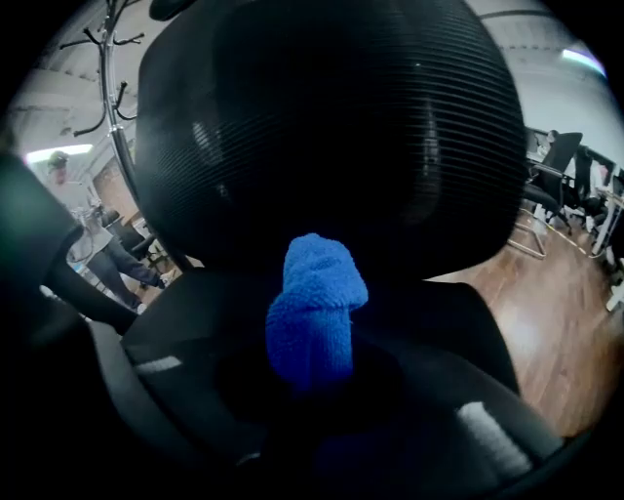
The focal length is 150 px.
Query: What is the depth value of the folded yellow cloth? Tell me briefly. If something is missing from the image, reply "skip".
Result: skip
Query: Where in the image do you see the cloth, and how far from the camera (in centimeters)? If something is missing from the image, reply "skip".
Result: (315, 308), 6.7 cm
